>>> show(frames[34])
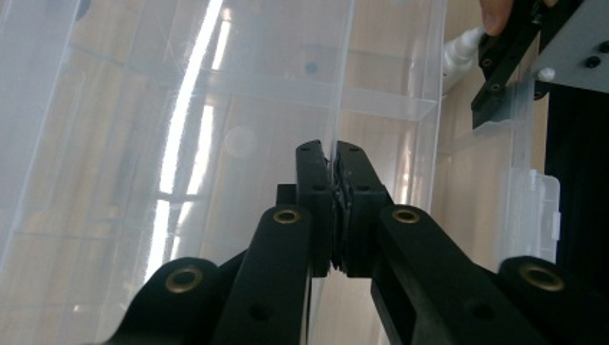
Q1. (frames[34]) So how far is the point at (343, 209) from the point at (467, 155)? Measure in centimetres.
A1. Somewhere around 25.6 cm.

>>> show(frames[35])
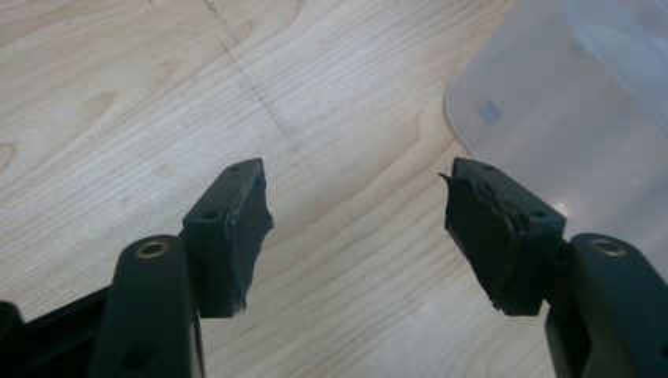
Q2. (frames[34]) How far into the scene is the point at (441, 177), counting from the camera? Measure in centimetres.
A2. The camera is 29.6 cm from the point at (441, 177).

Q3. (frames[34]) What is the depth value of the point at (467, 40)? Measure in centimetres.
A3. I'd say 23.3 cm.

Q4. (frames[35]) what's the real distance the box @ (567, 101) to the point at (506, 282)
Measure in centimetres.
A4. roughly 8.6 cm

